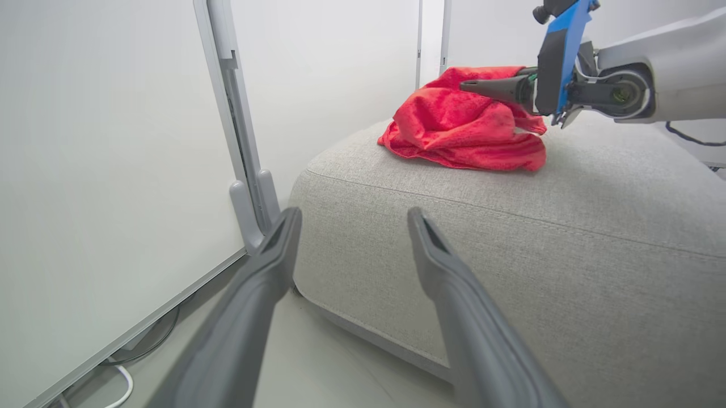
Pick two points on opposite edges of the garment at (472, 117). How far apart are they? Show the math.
Physical size ~ 18.8 cm
Edge pixels: (393, 116), (541, 119)
Size in pixels = sqrt((541 - 393)**2 + (119 - 116)**2) = 148 px
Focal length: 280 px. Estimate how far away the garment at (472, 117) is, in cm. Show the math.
Distance from the camera = focal length * physical size / size in pixels = 280 * 18.8 / 148 = 35.6 cm
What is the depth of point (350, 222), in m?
0.356
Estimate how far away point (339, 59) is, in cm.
85.2
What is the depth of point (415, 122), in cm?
33.3
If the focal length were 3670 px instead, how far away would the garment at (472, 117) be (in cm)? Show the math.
Distance from the camera = focal length * physical size / size in pixels = 3670 * 18.8 / 148 = 466.2 cm
